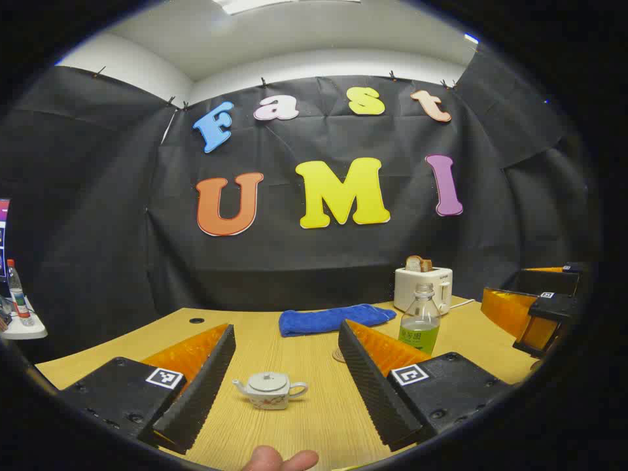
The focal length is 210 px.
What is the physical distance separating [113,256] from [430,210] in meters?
1.289

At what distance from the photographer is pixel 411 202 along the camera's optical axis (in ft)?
2.446

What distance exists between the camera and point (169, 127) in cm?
83.9

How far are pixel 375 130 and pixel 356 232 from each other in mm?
538

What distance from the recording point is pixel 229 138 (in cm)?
86.2

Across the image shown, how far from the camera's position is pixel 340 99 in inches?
33.05

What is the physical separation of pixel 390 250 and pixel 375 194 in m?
0.244

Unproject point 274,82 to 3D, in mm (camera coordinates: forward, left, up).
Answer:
(900, 185, 1024)

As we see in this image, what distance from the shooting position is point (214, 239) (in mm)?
770

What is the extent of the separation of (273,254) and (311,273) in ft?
0.524

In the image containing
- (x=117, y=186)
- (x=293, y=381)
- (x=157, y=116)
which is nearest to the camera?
(x=293, y=381)

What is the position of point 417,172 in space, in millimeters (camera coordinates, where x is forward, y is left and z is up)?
(760, -436, 294)

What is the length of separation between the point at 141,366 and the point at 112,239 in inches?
34.80

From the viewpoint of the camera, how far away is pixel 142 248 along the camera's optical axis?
701mm

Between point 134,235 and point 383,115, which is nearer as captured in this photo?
point 134,235

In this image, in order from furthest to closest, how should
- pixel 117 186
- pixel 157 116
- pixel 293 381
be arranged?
pixel 157 116
pixel 117 186
pixel 293 381

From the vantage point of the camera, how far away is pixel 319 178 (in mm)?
789

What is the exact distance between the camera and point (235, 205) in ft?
2.621

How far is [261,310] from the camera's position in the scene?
28.95 inches

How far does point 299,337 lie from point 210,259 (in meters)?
0.502

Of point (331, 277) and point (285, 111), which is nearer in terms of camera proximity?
point (331, 277)

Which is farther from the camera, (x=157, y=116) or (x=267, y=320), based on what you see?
(x=157, y=116)

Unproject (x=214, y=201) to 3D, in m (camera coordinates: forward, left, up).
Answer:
(0.804, 0.416, 0.170)
